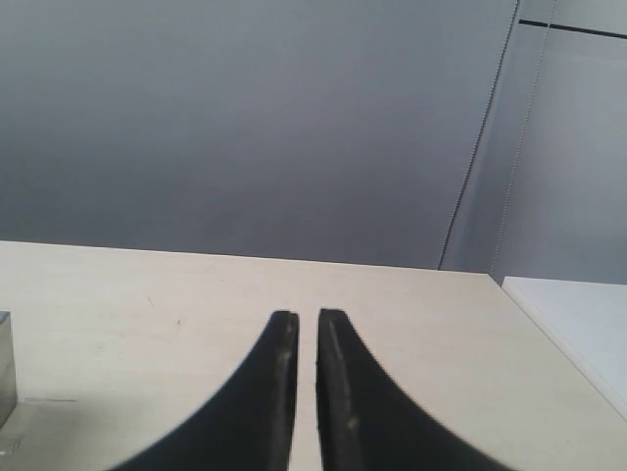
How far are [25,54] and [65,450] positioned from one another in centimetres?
68.7

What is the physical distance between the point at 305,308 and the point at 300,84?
17.63 inches

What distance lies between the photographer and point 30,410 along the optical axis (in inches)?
15.53

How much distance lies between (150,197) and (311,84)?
36.8 cm

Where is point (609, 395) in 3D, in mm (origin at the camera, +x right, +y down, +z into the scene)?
(305, 185, 498)

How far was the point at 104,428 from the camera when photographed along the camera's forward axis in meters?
0.39

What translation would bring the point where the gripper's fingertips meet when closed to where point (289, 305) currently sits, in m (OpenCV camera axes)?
(-0.027, 0.079, 0.472)

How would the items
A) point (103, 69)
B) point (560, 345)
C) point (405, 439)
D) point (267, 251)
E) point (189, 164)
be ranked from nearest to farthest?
point (405, 439) → point (560, 345) → point (103, 69) → point (189, 164) → point (267, 251)

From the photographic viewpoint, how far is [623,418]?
0.47 meters

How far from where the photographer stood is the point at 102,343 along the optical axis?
484 mm

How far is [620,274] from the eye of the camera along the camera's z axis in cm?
102.0

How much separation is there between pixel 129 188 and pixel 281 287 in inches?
16.94

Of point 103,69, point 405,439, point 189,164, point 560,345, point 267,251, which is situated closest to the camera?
point 405,439

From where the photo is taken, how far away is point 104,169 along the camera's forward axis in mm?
888

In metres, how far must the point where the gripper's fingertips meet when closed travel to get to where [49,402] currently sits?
0.38

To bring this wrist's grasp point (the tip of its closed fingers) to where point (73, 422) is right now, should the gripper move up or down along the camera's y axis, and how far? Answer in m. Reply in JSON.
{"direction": "down", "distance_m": 0.133}

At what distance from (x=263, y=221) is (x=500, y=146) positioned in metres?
0.48

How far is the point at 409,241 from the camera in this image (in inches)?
39.84

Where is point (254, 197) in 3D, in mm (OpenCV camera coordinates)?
(-113, -34, 939)

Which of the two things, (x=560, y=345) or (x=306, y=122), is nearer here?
(x=560, y=345)

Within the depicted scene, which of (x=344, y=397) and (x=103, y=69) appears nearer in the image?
(x=344, y=397)

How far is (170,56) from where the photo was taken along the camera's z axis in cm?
82.7

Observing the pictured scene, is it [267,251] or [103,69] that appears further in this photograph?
[267,251]

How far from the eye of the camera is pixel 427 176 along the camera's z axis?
961 mm

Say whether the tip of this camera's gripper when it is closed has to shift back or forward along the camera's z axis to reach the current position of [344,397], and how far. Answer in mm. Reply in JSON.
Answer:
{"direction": "back", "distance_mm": 42}

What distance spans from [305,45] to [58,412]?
669 millimetres

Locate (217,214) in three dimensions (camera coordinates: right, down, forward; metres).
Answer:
(-0.186, -0.001, 0.944)
